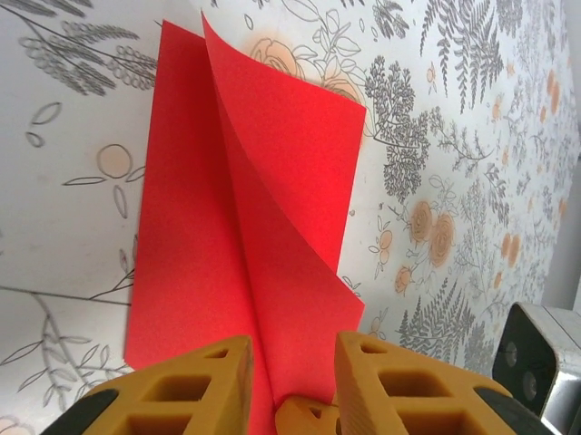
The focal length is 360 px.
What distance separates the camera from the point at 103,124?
9.5cm

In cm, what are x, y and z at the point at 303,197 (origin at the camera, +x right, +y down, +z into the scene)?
(0.7, -0.9, 15.0)

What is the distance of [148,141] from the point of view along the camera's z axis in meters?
0.104

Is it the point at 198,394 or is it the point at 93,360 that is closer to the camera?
the point at 198,394

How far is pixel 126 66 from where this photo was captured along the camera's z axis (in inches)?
3.80

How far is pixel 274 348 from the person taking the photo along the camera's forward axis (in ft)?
0.477

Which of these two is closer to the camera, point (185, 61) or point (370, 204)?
point (185, 61)

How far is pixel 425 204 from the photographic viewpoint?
0.767ft

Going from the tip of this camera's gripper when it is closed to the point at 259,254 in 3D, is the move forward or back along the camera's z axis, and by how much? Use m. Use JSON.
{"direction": "forward", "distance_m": 0.038}

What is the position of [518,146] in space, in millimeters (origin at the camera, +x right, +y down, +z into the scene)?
(238, -73, 363)

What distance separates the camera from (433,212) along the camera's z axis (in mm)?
245

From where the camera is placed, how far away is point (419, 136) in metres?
0.215

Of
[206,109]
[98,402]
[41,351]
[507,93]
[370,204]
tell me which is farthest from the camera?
[507,93]

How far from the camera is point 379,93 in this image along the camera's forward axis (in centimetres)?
18.0

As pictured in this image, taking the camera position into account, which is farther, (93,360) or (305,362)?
(305,362)

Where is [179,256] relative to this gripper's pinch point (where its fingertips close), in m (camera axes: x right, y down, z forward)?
(-0.036, -0.022, 0.021)

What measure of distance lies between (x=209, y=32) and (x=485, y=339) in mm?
413

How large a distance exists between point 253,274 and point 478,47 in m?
0.242

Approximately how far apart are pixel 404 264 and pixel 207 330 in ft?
0.470

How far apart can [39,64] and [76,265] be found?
1.98 inches

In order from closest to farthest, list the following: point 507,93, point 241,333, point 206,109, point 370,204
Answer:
point 206,109 < point 241,333 < point 370,204 < point 507,93

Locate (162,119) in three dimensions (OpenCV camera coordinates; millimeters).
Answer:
(-37, -29, 105)

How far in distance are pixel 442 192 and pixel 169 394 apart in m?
0.229

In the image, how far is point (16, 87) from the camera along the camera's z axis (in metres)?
0.081

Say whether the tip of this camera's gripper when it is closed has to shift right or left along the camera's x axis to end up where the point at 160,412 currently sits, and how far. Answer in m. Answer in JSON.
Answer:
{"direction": "left", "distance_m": 0.023}

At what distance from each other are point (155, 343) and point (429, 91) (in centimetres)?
20.1

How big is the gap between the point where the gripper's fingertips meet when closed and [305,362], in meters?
0.062
